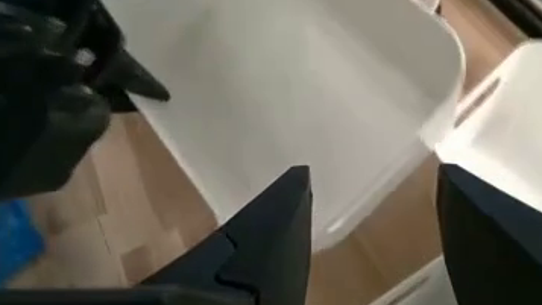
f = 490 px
* **left-right and up-down from the gripper's centerline to the white basket at pixel column 301, row 8 (millimetres; use signs: + is right and down):** (-26, -9)
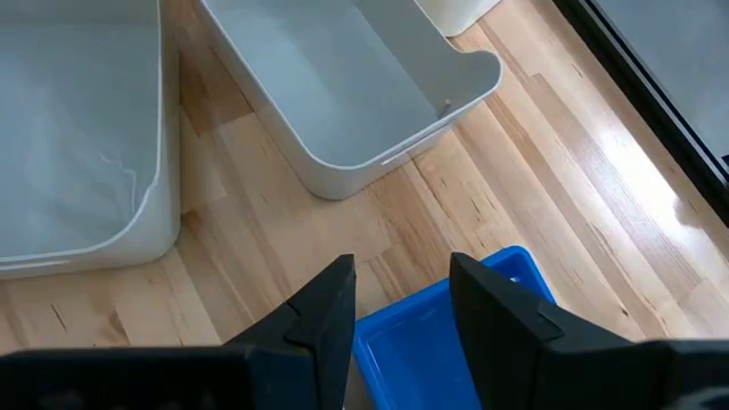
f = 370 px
* **left-right and up-down from the gripper's centerline to the blue basket at pixel column 408, row 352 (millimetres; count right and down as positive):** (16, 119)
